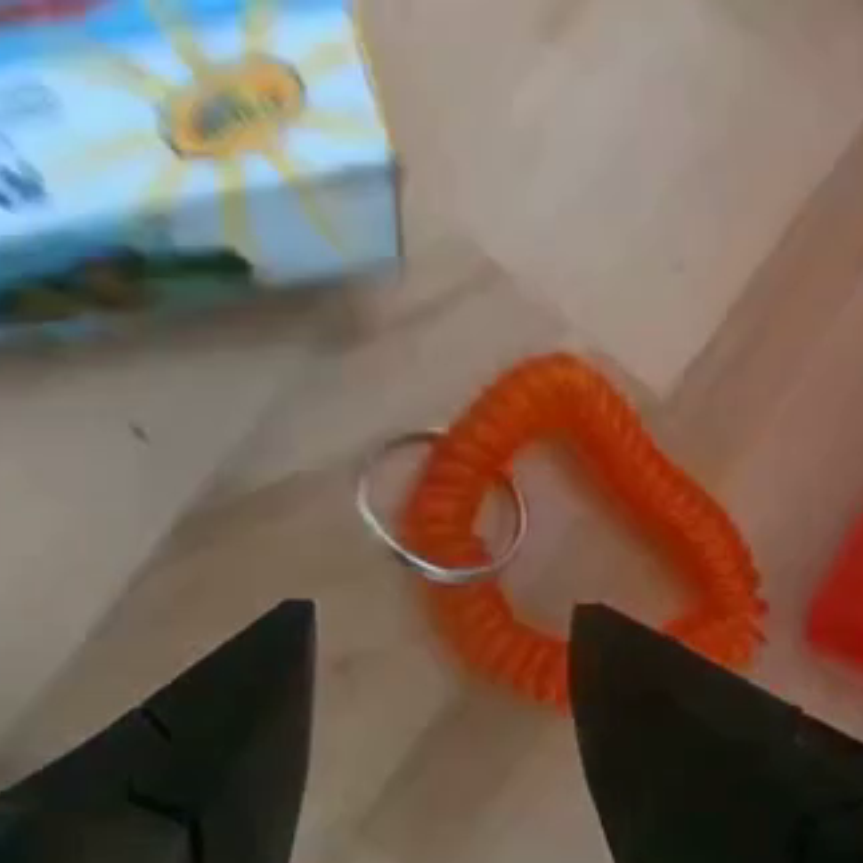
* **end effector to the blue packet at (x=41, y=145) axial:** 0.3 inches.
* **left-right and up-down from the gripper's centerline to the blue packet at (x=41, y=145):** 1.9 inches to the left, 2.3 inches up.
